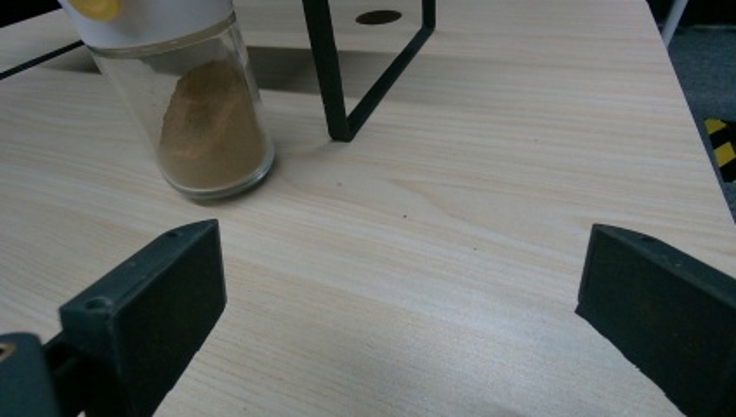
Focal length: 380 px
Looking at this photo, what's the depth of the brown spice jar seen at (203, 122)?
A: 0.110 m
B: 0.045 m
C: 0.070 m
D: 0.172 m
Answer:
D
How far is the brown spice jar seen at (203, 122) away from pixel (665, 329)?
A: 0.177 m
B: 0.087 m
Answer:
A
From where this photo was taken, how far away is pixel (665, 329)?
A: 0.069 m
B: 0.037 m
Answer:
A
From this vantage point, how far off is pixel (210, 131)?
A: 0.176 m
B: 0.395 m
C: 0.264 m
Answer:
A
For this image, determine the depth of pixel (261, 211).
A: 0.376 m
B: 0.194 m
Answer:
B
